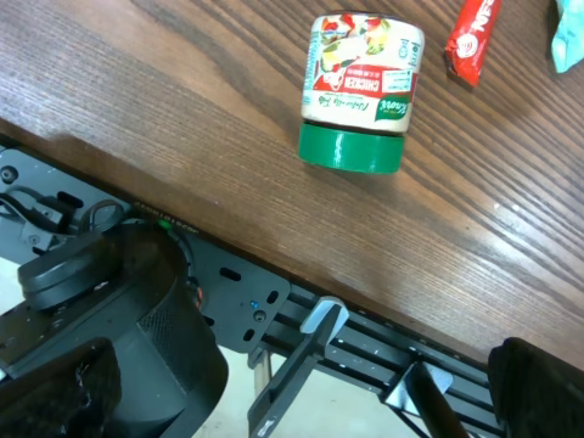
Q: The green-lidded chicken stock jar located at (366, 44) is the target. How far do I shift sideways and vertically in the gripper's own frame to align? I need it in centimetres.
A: 3.1 to the right and 6.4 up
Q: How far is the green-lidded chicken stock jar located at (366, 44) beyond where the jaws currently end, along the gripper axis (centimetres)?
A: 15.6
